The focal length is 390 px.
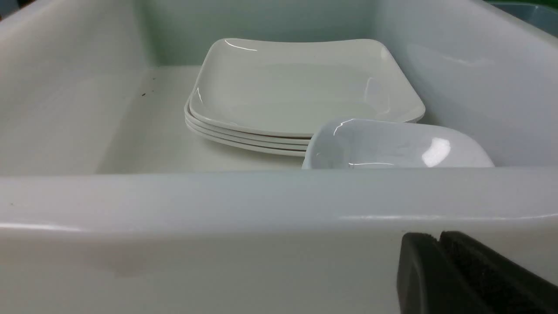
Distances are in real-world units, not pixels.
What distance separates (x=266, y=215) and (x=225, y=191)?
17 mm

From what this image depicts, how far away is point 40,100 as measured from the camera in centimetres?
30.8

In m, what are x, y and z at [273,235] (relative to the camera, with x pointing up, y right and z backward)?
(-0.023, -0.002, -0.124)

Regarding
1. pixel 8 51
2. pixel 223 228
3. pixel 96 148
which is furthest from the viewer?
pixel 96 148

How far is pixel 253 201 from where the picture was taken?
130 mm

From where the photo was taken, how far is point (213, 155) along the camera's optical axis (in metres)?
0.397

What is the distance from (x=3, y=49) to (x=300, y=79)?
1.007 feet

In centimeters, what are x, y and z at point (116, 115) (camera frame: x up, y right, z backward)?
(5.1, -18.3, -44.0)

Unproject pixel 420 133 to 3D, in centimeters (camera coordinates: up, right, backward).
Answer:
(2.1, 10.5, -29.8)

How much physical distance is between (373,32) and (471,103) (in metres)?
0.265

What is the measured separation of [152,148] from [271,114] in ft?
0.425

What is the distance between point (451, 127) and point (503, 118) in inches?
2.88

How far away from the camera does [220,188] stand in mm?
134

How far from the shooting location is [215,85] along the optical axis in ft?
1.456

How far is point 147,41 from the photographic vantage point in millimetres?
553

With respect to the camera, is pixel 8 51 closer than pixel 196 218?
No

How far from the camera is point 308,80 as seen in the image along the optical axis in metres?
0.485

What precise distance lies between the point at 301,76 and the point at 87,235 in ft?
1.313

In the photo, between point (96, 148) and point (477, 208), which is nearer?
point (477, 208)

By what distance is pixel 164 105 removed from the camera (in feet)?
1.609

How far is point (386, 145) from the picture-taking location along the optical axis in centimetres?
29.7

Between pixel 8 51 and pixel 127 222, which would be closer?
pixel 127 222

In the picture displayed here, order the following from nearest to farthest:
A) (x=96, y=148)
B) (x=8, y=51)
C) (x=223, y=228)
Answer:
(x=223, y=228) < (x=8, y=51) < (x=96, y=148)
